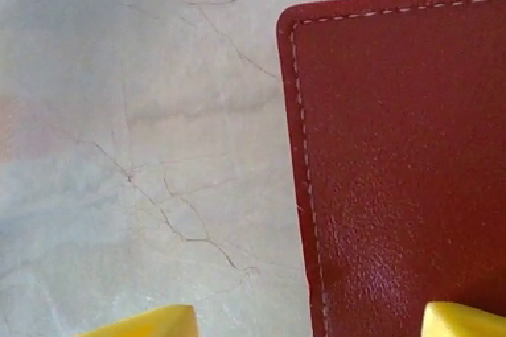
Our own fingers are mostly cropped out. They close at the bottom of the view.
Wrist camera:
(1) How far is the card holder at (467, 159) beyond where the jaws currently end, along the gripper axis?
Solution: about 0.9 centimeters
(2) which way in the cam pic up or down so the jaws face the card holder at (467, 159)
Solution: up
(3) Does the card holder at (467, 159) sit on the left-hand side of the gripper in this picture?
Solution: nope
